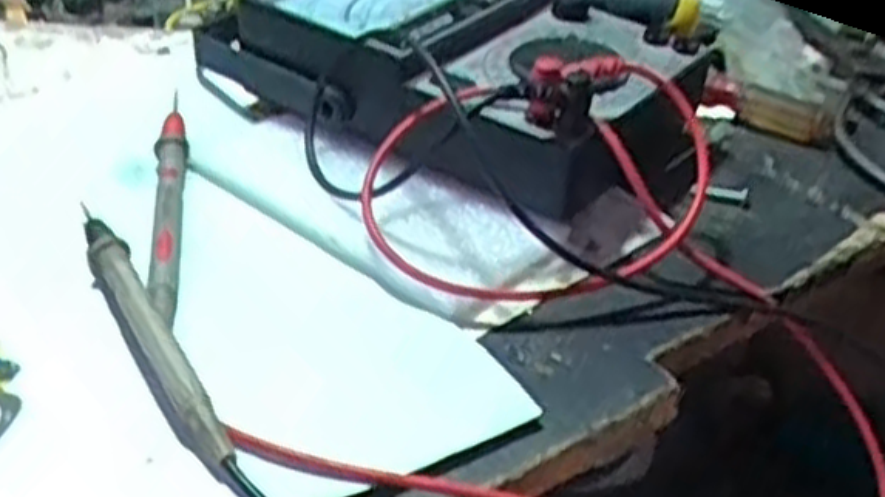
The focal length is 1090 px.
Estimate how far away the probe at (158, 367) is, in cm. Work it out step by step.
Edge pixels: (85, 220), (228, 483)
Actual span ≈ 9.2 cm
Span in pixels = √((228 − 85)² + (483 − 220)²) = 299 px
Distance = focal length × actual span / span in pixels = 1090 × 9.2 / 299 = 33.5 cm
